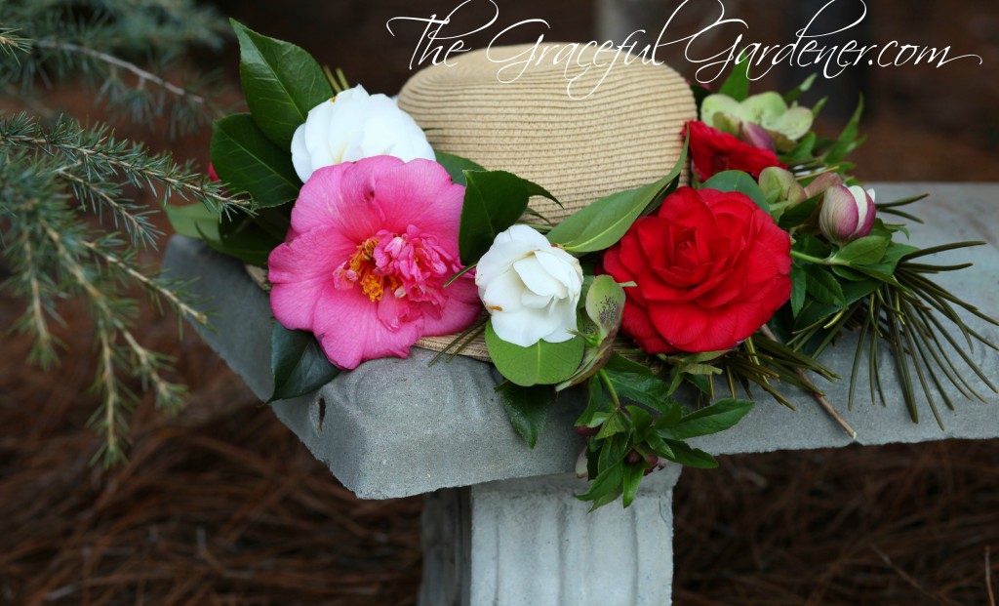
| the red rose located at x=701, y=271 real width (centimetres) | 9.7 |
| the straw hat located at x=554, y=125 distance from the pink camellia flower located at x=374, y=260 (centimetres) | 15.6 |
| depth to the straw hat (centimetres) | 89.3 |
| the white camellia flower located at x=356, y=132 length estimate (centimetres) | 7.4 |
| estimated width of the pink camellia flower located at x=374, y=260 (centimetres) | 11.9 |
